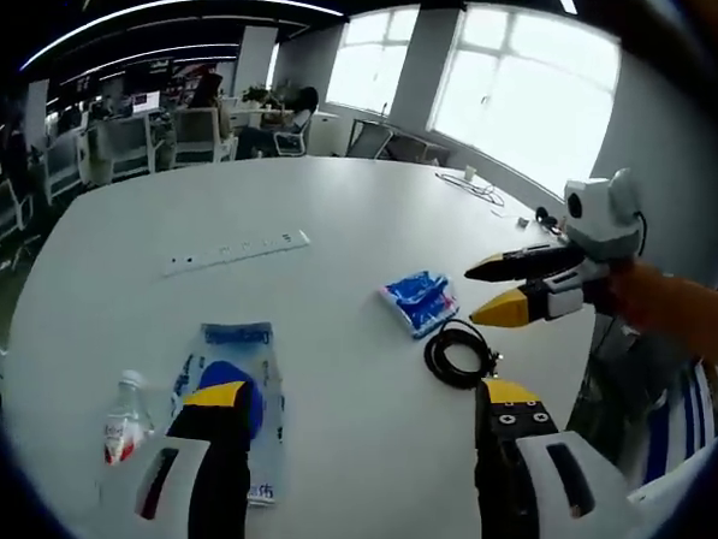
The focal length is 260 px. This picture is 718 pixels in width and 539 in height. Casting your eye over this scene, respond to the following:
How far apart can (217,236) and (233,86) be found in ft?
18.996

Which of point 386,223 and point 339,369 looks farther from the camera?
point 386,223

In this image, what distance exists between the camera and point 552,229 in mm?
1163

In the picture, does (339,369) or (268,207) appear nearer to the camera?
(339,369)

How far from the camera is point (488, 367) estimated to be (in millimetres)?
326

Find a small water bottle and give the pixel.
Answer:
(120,418)

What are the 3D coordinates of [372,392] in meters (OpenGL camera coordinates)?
(0.016, -0.149, -0.282)

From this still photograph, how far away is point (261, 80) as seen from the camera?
4.132 meters

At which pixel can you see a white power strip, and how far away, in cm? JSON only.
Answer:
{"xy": [235, 250], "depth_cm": 42.8}

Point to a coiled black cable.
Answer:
(457,353)

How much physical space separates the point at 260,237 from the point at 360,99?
3690mm

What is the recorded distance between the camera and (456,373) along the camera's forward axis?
0.312m

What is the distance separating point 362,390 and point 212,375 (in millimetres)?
180

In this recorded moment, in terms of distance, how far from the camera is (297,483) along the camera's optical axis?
0.583 feet

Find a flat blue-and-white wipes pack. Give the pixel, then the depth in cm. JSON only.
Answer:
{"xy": [255, 357], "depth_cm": 26.8}

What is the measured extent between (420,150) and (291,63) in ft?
16.095

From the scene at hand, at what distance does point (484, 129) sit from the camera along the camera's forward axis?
78.13 inches

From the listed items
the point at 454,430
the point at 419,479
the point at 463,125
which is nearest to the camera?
the point at 419,479

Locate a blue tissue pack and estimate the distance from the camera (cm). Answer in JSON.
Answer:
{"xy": [420, 300], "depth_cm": 39.6}

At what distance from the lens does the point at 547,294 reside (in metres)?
0.156

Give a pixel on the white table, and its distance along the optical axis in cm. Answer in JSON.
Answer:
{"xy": [331, 240], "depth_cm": 52.3}

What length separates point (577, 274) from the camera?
0.495 ft

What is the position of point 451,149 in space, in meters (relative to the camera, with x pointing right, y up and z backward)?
(0.940, 1.228, -2.273)
